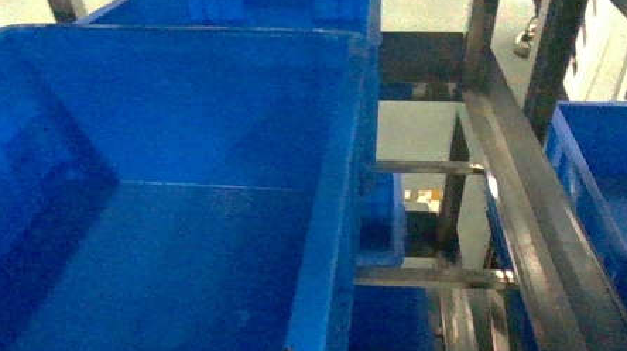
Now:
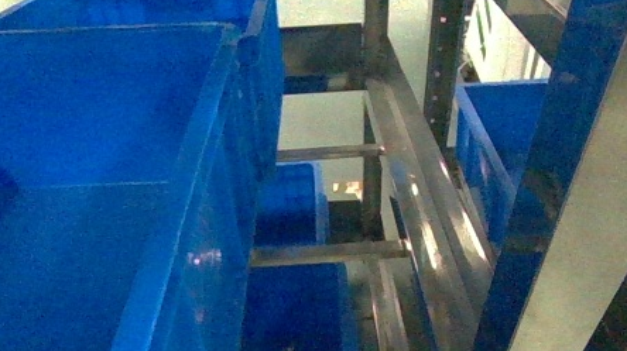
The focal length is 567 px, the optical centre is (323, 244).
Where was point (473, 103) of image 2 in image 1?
[568, 121]
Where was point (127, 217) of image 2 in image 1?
[227, 223]
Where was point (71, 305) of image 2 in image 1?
[171, 311]
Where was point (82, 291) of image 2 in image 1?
[182, 297]
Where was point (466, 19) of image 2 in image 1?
[579, 35]
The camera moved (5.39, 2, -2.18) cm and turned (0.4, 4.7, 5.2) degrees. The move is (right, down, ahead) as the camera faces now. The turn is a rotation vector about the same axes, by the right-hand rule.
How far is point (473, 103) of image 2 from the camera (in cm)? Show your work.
Match in image 1: (568, 121)
Lens distortion: small
Corrected for the turn = (568, 121) rotated by (-0.4, -4.7, -5.2) degrees = (503, 110)
Parallax in x = 503 - 473 = 30 px
Pixels from centre = 503 - 323 = 180 px
Depth = (focal length · move right - pixels from centre · move ahead) / parallax = (567 · 5.39 - 180 · (-2.18)) / 30 = (3056.13 - (-392.4)) / 30 = 3448.53 / 30 = 115.0 cm
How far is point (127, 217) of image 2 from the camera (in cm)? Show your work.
Match in image 1: (227, 223)
Lens distortion: small
Corrected for the turn = (227, 223) rotated by (-0.4, -4.7, -5.2) degrees = (177, 238)
Parallax in x = 177 - 127 = 50 px
Pixels from centre = 177 - 323 = -146 px
Depth = (focal length · move right - pixels from centre · move ahead) / parallax = (567 · 5.39 - (-146) · (-2.18)) / 50 = (3056.13 - 318.28) / 50 = 2737.85 / 50 = 54.8 cm
